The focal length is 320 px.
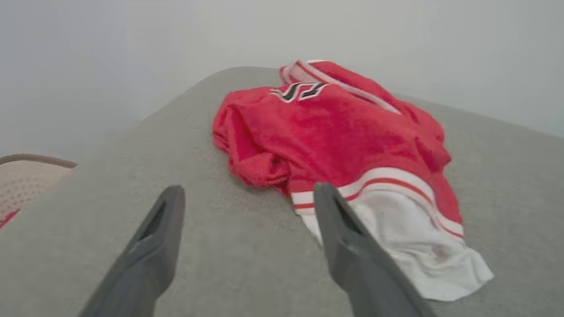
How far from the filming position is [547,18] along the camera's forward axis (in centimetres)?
51.8

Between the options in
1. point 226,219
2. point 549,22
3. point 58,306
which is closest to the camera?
point 58,306

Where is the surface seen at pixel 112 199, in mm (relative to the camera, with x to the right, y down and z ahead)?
(-138, 34, 257)

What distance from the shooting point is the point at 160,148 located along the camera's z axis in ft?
1.030

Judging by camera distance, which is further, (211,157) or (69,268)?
(211,157)

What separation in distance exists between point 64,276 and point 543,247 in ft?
1.138

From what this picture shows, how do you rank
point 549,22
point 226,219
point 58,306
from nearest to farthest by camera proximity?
point 58,306 < point 226,219 < point 549,22

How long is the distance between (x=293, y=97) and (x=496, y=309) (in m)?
0.195

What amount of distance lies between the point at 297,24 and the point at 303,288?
1.671 ft

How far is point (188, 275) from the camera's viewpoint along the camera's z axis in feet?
0.700

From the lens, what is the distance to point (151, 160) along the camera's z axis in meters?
0.299

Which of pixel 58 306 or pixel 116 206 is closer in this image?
pixel 58 306

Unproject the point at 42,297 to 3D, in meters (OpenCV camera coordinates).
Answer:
(-0.150, 0.088, 0.192)

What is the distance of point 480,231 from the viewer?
268 mm

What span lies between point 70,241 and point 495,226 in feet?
1.068

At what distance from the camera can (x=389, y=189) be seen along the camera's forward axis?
210mm

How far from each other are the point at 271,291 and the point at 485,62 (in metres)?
0.558

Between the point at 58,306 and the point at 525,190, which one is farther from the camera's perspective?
the point at 525,190

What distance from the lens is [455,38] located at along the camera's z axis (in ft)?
1.841

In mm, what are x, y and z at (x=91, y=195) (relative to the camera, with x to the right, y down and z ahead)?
(-158, 31, 259)

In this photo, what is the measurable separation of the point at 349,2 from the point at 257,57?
0.201 m

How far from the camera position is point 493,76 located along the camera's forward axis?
58.0 cm

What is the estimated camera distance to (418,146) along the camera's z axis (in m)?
0.227
